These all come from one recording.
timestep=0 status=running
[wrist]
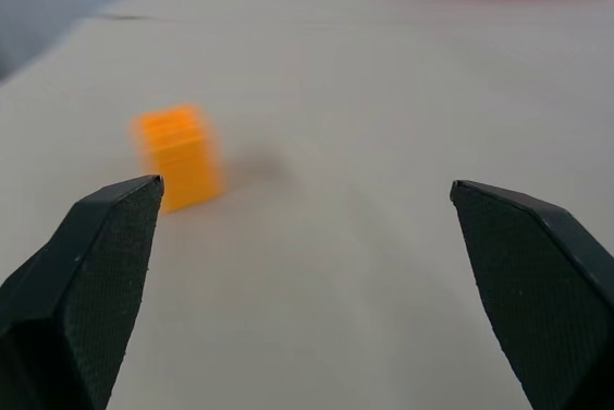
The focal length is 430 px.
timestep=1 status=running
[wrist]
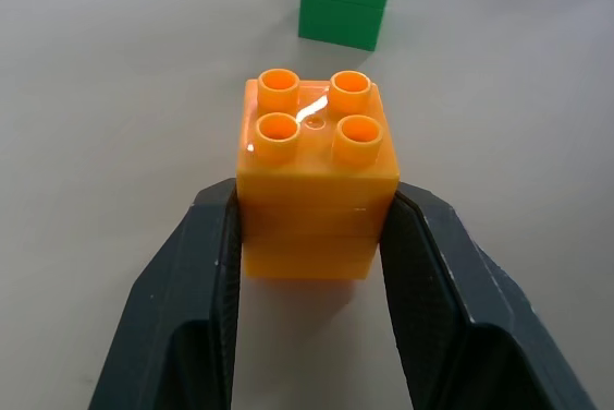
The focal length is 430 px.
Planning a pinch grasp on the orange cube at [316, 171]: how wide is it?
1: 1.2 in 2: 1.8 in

1

